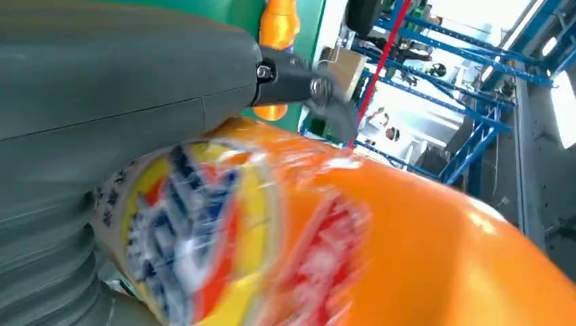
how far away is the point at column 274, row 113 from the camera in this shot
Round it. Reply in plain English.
The point at column 274, row 113 sits 25in from the camera.
